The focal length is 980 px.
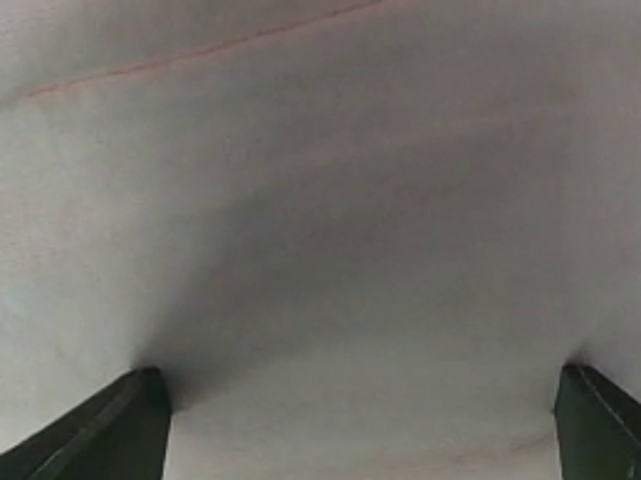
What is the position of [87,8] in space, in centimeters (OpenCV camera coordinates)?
(-2.7, -2.7, 11.6)

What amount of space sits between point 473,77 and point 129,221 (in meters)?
0.051

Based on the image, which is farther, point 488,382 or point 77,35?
point 488,382

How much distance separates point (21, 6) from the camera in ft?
0.381

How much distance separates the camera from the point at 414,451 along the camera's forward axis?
15.8 centimetres

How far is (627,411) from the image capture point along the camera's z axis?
11.9cm

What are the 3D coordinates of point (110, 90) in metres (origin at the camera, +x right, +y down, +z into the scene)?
(-0.026, -0.019, 0.123)

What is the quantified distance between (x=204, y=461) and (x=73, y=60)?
7.3 centimetres

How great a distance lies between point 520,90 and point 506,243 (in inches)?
0.91

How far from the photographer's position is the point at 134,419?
0.438 ft

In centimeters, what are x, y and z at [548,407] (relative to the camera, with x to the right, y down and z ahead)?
(3.6, 2.6, 15.1)

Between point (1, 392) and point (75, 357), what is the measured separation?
16 millimetres

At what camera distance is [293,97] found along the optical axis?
12.2cm

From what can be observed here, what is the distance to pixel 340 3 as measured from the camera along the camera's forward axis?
11.4cm

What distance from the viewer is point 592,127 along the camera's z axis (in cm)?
12.1

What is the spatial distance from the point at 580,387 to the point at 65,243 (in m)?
0.074

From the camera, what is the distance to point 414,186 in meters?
0.128

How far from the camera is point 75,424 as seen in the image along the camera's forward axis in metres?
0.122

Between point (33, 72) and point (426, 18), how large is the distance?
0.048 m
